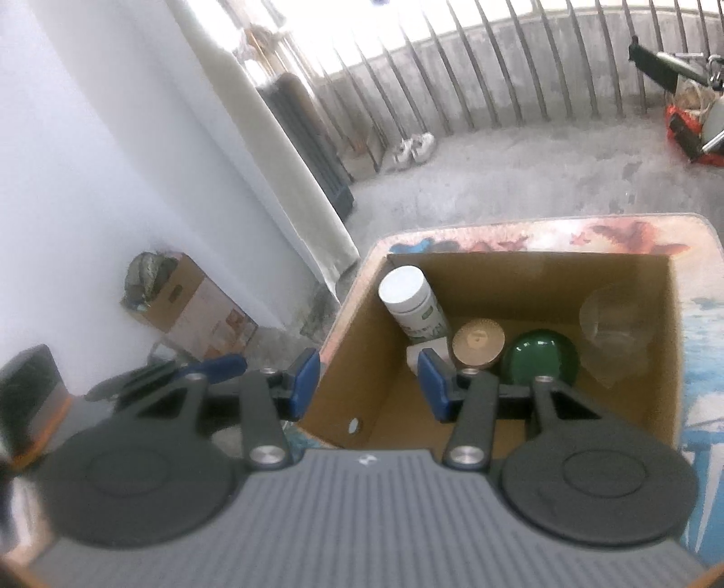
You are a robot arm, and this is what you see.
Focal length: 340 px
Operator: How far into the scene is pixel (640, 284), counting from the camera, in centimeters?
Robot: 25cm
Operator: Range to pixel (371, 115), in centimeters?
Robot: 206cm
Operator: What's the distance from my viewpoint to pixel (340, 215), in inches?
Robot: 68in
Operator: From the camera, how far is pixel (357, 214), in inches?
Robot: 69in
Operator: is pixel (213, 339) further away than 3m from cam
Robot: no
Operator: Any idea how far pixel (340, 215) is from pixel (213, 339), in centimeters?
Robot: 88cm
